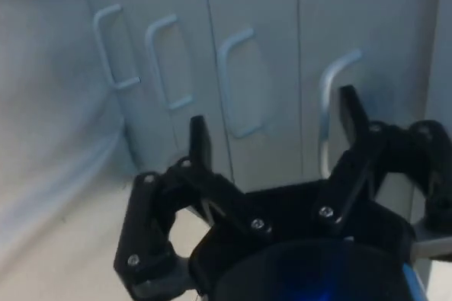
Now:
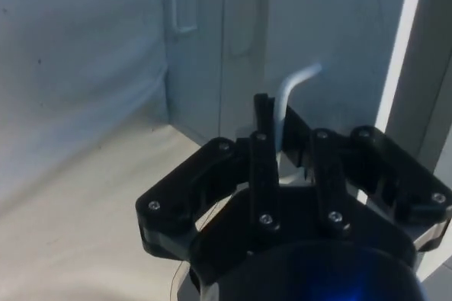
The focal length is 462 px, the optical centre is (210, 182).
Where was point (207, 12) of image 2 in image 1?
[143, 62]
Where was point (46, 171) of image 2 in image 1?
[5, 256]
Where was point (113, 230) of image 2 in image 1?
[100, 299]
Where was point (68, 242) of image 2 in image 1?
out of view
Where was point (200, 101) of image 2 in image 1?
[161, 154]
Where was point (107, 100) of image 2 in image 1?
[59, 169]
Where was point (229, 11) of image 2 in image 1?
[161, 58]
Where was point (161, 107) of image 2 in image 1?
[127, 162]
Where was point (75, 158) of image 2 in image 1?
[36, 235]
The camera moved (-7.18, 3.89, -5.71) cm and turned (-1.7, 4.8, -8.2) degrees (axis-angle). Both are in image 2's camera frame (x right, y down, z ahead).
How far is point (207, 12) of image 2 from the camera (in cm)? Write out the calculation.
In image 1: (143, 62)
Lens distortion: small
Corrected for the turn = (143, 62) rotated by (1.7, -4.8, 8.2) degrees = (122, 34)
Parallax in x = 122 - 207 = -85 px
Pixels from centre = 122 - 210 = -88 px
Depth = (focal length × move right - pixels from centre × move ahead) / parallax = (462 × (-7.18) - (-88) × (-5.71)) / (-85) = (-3317.16 - 502.48) / (-85) = -3819.64 / (-85) = 44.9 cm
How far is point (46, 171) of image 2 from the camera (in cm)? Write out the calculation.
In image 1: (5, 256)
Lens distortion: small
Corrected for the turn = (5, 256) rotated by (1.7, -4.8, 8.2) degrees = (-50, 211)
Parallax in x = -50 - 46 = -96 px
Pixels from centre = -50 - 210 = -260 px
Depth = (focal length × move right - pixels from centre × move ahead) / parallax = (462 × (-7.18) - (-260) × (-5.71)) / (-96) = (-3317.16 - 1484.6) / (-96) = -4801.76 / (-96) = 50.0 cm
